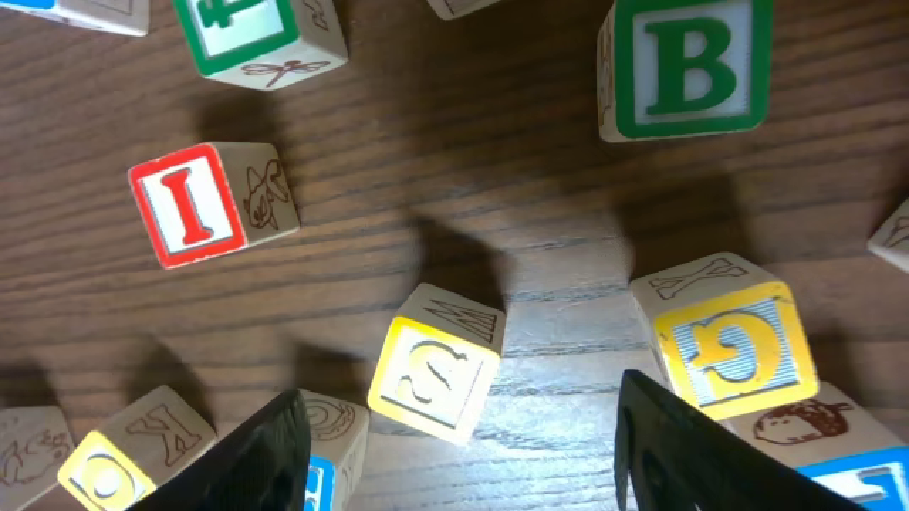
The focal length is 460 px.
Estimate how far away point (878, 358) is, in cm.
12.9
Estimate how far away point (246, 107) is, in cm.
14.8
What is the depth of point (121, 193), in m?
0.163
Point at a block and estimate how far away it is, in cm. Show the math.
Pixel: (213, 196)
Edges: (197, 145), (230, 252)
Size in the image = √((230 − 197)² + (252 − 145)²) = 112 px
Physical size ≈ 2.9 cm
Depth = focal length × physical size ÷ size in the image = 460 × 2.9 ÷ 112 = 11.9 cm
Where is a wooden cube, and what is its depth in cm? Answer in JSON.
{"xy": [715, 304], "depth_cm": 10.5}
